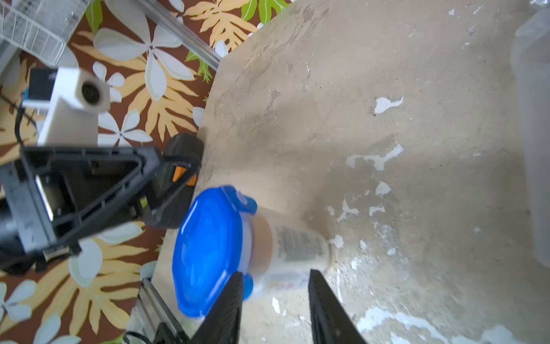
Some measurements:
The blue lid near column 209, row 241: still ahead of the fingertips after they advance 4 inches in the direction they face?
No

Give the horizontal offset in the image from the fingertips to the blue lid near column 209, row 241. (in inches)
left: 1.9

